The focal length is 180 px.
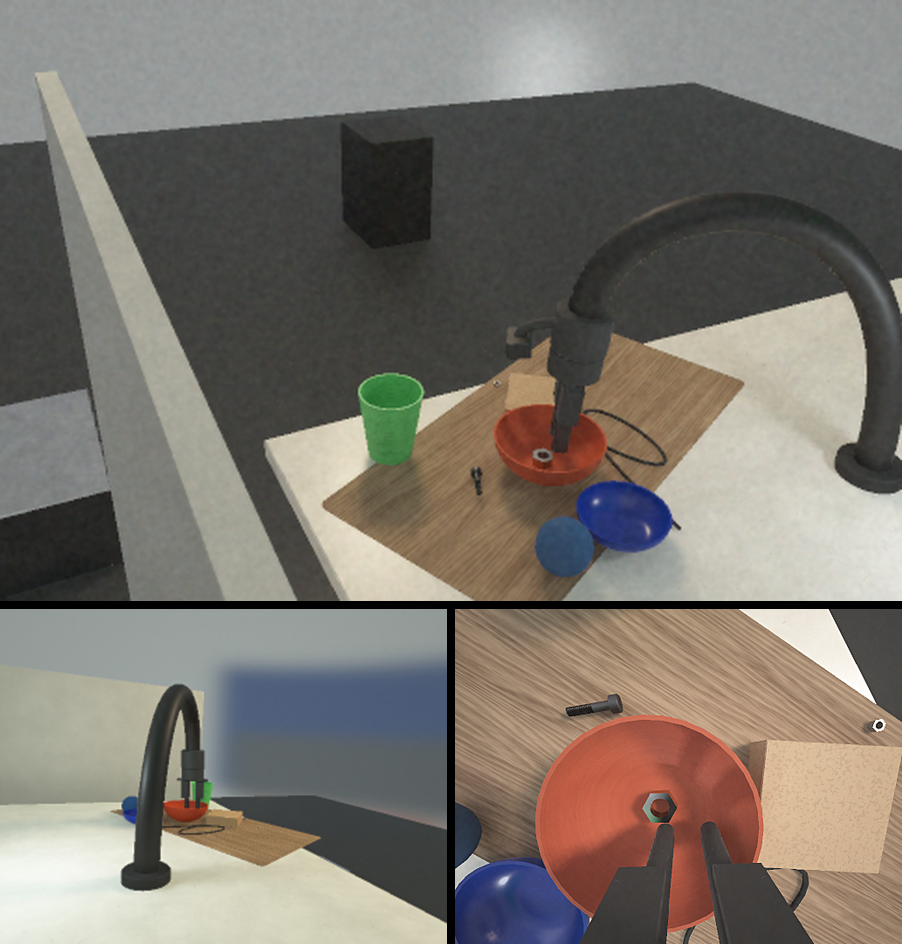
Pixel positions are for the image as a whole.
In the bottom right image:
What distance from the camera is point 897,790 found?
16.5 cm

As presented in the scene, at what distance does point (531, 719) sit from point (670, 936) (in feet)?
0.825

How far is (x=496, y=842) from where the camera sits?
0.174 m

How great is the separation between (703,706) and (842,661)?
125mm

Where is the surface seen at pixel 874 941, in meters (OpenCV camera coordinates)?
(0.202, 0.170, 0.184)

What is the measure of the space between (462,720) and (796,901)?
355mm

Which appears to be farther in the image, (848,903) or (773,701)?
(848,903)

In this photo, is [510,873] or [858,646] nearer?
[510,873]

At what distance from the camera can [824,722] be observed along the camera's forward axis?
0.159 m

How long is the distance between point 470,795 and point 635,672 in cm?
19.4

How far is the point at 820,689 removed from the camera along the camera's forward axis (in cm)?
15.5

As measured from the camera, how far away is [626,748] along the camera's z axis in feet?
0.462

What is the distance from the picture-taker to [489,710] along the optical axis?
0.160 meters

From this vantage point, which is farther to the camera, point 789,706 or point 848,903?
point 848,903

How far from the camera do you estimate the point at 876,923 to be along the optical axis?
0.595 ft

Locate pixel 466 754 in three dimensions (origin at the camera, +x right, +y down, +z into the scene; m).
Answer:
(-0.195, -0.021, 0.164)

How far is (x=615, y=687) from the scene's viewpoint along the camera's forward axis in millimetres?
156
